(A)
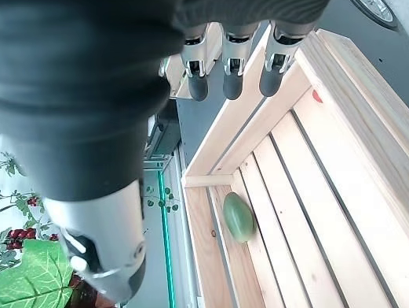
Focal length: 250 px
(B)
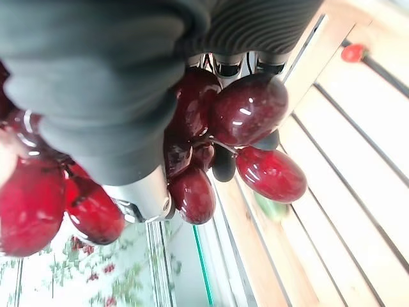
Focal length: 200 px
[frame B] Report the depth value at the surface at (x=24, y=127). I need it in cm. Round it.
7 centimetres.

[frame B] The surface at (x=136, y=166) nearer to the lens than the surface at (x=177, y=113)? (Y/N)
Y.

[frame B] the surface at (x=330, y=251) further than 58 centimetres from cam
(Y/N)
N.

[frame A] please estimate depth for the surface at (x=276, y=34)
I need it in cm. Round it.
14 centimetres.

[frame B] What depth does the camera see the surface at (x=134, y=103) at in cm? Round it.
5 centimetres.

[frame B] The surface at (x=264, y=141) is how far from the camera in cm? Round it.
10 centimetres.

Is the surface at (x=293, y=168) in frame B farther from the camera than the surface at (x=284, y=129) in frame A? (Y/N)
N.

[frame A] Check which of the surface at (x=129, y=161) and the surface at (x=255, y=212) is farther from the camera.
The surface at (x=255, y=212).

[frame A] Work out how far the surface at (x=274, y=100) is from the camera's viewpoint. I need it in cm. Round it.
37 centimetres.

